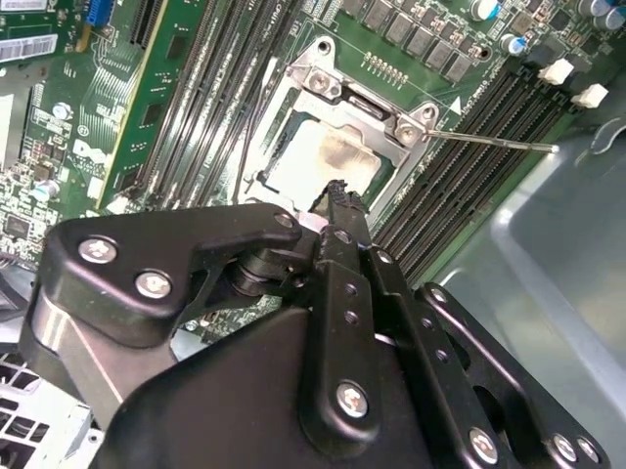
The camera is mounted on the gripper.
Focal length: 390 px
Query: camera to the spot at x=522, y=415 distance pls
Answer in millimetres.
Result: 86 mm or so.
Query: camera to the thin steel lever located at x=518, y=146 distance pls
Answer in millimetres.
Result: 182 mm or so.
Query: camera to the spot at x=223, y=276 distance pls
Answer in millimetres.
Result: 107 mm or so.
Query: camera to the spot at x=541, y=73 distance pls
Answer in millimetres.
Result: 158 mm or so.
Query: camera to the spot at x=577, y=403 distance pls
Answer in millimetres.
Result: 129 mm or so.
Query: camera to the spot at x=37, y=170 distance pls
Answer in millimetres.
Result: 190 mm or so.
